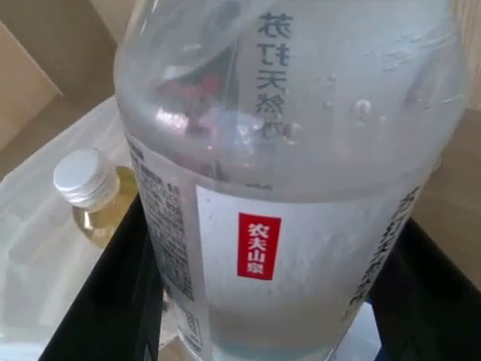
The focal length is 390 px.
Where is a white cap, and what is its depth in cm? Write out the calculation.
Position in the image: (86, 178)
Endpoints: (66, 199), (107, 158)
Size in the image = √((107 - 66)² + (199 - 158)²) = 58 px
Physical size ≈ 3.9 cm
Depth = focal length × physical size / size in the image = 390 × 3.9 / 58 = 26.2 cm
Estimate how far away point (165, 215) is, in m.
0.07
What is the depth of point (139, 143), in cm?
6.4
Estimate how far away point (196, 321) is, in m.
0.10
